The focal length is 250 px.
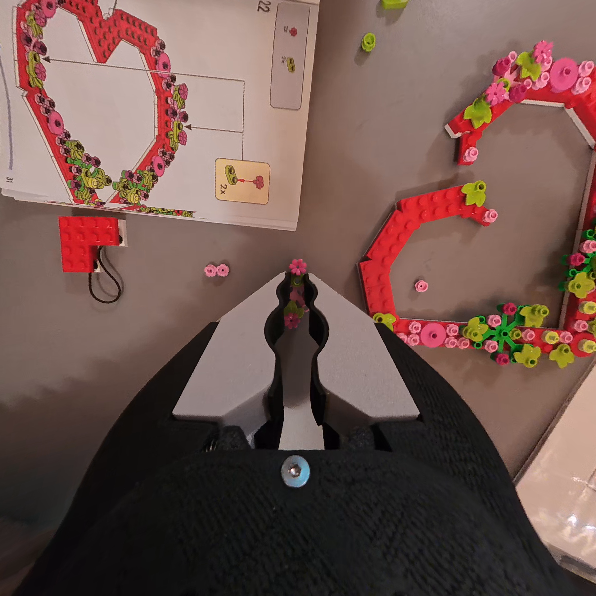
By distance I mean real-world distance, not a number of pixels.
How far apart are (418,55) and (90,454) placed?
333 mm

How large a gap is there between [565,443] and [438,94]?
0.250m

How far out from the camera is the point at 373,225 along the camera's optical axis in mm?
159

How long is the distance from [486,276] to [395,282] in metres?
0.060

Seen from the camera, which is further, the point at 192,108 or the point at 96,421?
the point at 96,421

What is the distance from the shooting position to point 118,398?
17.0 cm

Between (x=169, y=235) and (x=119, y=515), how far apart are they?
145 millimetres

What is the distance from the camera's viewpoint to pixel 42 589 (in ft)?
0.130

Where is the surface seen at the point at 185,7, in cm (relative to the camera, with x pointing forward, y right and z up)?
(13.4, -6.0, 15.6)

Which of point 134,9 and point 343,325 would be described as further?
point 134,9

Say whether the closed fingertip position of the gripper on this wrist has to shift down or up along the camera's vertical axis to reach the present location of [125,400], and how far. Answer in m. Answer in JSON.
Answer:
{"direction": "down", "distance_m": 0.084}

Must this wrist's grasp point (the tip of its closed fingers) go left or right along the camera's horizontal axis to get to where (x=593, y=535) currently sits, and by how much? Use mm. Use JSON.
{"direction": "right", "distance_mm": 222}

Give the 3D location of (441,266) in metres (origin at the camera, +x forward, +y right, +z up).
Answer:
(0.163, 0.094, 0.021)

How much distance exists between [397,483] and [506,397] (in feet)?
0.600

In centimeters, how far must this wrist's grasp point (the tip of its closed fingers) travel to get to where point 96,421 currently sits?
17.1

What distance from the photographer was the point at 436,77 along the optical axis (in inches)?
5.83

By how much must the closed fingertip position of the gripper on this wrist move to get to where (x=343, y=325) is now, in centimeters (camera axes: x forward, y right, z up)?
(-5.8, 1.8, -2.4)

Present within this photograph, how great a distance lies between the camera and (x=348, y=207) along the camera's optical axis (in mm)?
157

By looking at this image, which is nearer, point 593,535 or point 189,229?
point 189,229

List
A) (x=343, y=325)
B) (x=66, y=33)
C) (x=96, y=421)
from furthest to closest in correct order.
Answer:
(x=96, y=421)
(x=66, y=33)
(x=343, y=325)

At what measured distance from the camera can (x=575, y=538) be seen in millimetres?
187

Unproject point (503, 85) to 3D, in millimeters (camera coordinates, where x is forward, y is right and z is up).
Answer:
(130, 107, 110)

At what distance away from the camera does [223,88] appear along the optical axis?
14.0 centimetres

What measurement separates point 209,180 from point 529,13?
20.9 centimetres

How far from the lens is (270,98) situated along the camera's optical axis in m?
0.140

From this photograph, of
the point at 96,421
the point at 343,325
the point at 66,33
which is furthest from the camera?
the point at 96,421

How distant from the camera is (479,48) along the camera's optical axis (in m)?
0.147
